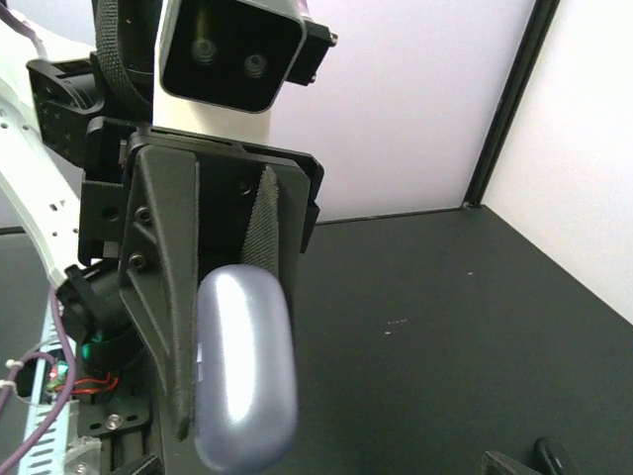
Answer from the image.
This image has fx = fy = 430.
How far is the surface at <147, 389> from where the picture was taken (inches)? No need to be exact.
18 in
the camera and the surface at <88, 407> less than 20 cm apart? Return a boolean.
false
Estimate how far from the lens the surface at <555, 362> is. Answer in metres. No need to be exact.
0.59 m
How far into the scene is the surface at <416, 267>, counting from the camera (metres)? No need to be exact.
0.73 m
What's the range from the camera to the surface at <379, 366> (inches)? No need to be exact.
22 in
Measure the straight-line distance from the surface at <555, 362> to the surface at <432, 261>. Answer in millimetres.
243 mm
